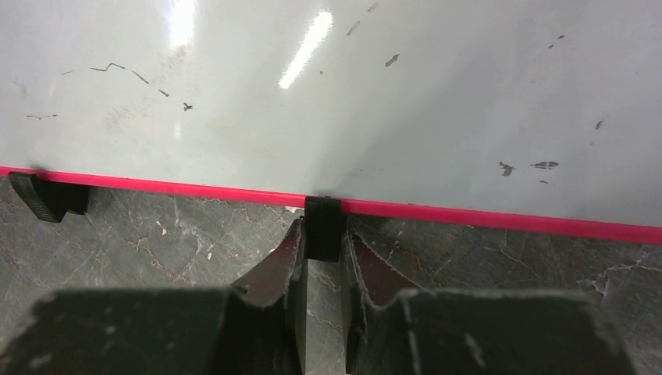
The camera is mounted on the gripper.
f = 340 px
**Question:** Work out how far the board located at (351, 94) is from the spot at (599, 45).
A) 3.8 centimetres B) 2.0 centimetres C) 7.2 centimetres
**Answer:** C) 7.2 centimetres

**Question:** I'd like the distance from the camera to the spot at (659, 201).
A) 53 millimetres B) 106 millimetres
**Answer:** B) 106 millimetres

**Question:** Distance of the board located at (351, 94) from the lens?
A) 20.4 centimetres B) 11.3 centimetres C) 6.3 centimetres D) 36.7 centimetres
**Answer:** B) 11.3 centimetres

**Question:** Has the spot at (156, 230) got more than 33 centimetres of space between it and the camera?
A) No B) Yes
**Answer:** A) No

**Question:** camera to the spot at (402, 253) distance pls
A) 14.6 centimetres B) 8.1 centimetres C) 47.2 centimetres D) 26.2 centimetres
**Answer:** A) 14.6 centimetres

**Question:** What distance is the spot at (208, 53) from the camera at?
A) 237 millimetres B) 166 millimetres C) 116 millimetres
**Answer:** C) 116 millimetres

